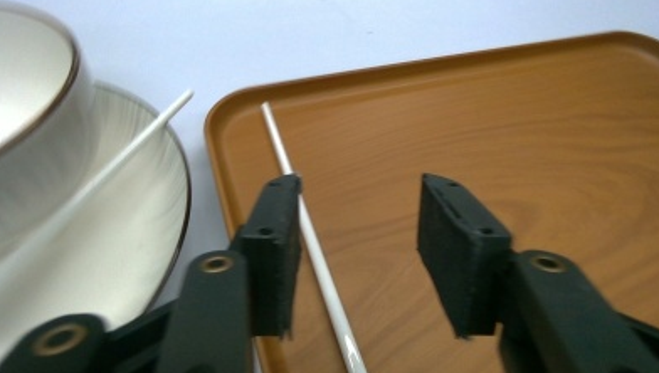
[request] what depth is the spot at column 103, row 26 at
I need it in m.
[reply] The camera is 0.269 m from the spot at column 103, row 26.
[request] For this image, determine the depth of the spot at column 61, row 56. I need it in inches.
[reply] Roughly 5.5 in.
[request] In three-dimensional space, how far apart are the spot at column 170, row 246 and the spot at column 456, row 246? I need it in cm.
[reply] My estimate is 10.9 cm.
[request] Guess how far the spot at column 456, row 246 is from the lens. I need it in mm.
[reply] The spot at column 456, row 246 sits about 80 mm away.
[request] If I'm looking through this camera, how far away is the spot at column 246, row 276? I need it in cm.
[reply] That's 6.7 cm.
